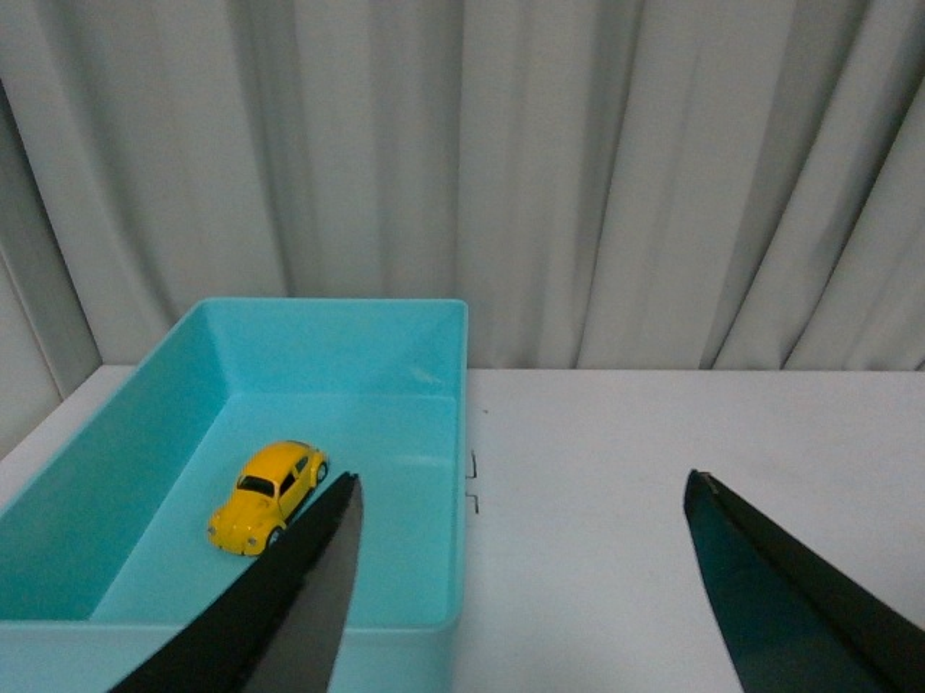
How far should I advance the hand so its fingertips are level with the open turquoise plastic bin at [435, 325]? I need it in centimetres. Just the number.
38.5
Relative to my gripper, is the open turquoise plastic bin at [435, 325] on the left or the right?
left
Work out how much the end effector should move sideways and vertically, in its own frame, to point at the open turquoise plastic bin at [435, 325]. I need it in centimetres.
3.2 left, then 16.7 down
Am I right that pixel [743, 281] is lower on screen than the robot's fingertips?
no
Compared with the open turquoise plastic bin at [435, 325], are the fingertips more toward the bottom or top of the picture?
bottom
